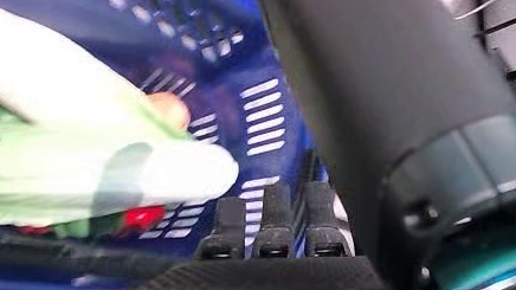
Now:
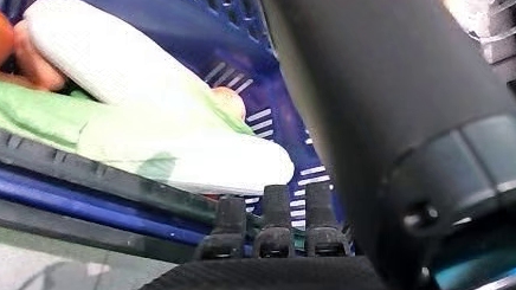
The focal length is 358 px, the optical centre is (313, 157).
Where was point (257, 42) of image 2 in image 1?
[193, 48]
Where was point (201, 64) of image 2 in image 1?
[136, 71]
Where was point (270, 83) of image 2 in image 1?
[212, 88]
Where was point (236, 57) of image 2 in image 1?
[174, 62]
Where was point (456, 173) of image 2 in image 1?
on the gripper
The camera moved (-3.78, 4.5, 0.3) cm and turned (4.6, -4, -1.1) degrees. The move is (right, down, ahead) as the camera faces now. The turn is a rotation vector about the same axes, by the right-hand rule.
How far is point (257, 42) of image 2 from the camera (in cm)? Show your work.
Same point in image 1: (193, 48)
Lens distortion: small
Without the rotation = (193, 48) rotated by (-4.6, 4, 1.1) degrees = (224, 79)
Disparity in y = 79 − 42 = 37 px
Pixels from centre = 79 − 157 = -78 px
Depth = (focal length × move down − pixels from centre × move ahead) / disparity = (358 × 4.5 − (-78) × 0.3) / 37 = (1611 − (-23.4)) / 37 = 1634.4 / 37 = 44.2 cm
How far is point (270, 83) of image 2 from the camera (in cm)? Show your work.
Same point in image 1: (212, 88)
Lens distortion: small
Without the rotation = (212, 88) rotated by (-4.6, 4, 1.1) degrees = (241, 117)
Disparity in y = 117 − 83 = 34 px
Pixels from centre = 117 − 157 = -40 px
Depth = (focal length × move down − pixels from centre × move ahead) / disparity = (358 × 4.5 − (-40) × 0.3) / 34 = (1611 − (-12)) / 34 = 1623 / 34 = 47.7 cm
